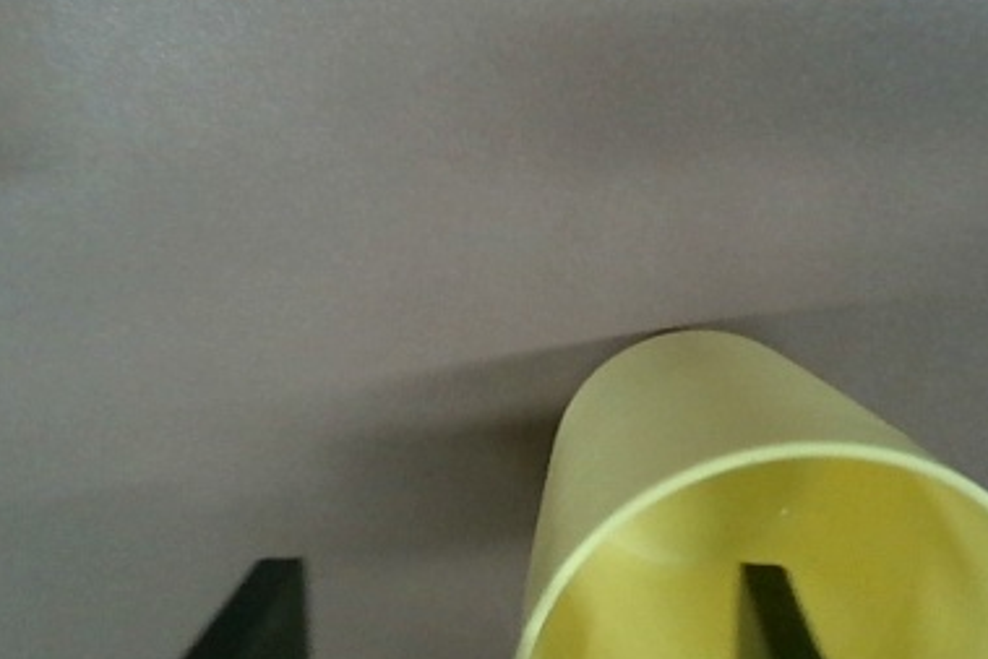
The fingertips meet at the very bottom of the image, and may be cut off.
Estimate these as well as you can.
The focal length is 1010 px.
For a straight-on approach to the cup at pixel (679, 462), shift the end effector 2 cm right and 4 cm up.
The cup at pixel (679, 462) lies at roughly 13 cm from the camera.
